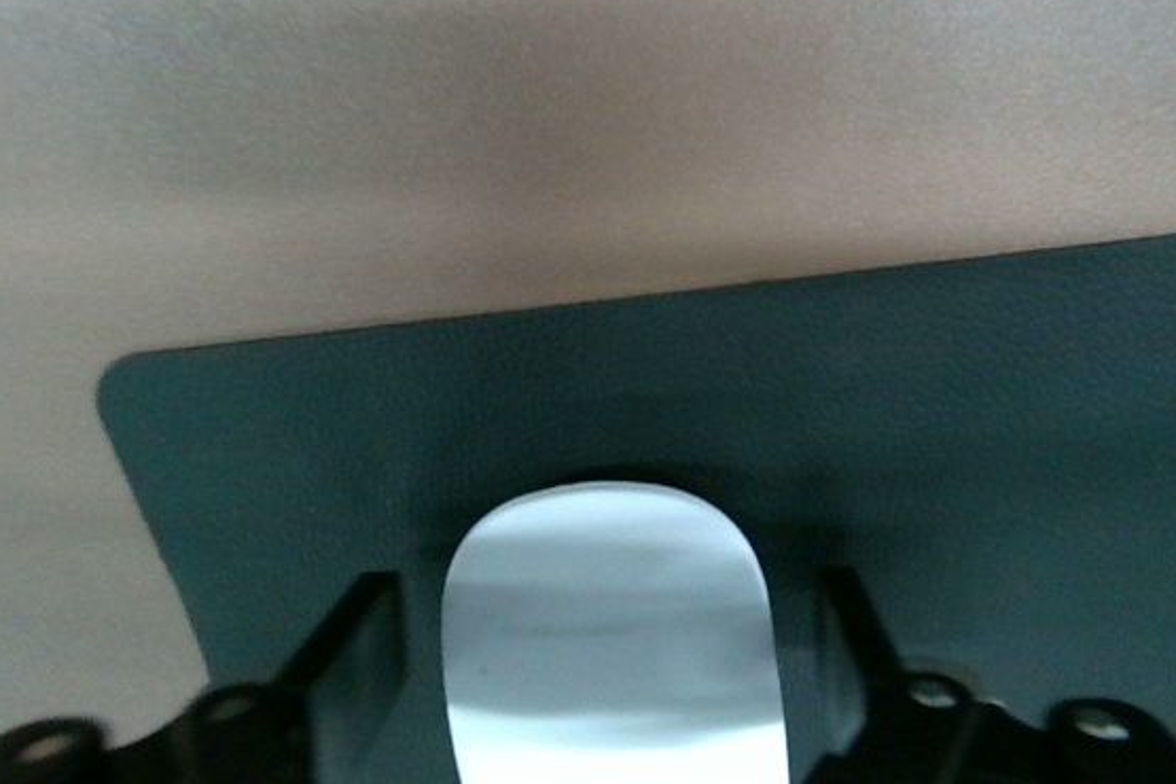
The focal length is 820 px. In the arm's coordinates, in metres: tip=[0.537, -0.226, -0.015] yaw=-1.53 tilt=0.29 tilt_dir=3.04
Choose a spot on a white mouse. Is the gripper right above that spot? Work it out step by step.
White mouse: pixel (609, 645)
Where the gripper would land: (611, 595)
Offset right in the image ≈ 0.000 m
Offset up in the image ≈ -0.001 m
Image right, in the arm's axes = (cos(yaw), sin(yaw)) = (cos(-1.53), sin(-1.53)) = (0.041, -0.999)
Image up, in the arm's axes = (-sin(yaw), cos(yaw)) = (0.999, 0.041)
Move = offset right * image right + offset up * image up = 0.000 * (0.041, -0.999) + (-0.001) * (0.999, 0.041) = (-0.001, 0.000) m
Target = tip + move = (0.537, -0.226) + (-0.001, 0.000) = (0.536, -0.226) m
Distance to move = sqrt((-0.001)^2 + 0.000^2) = 0.001 m
Lined up (within 0.02 m)? 0.001 < 0.02, so yes
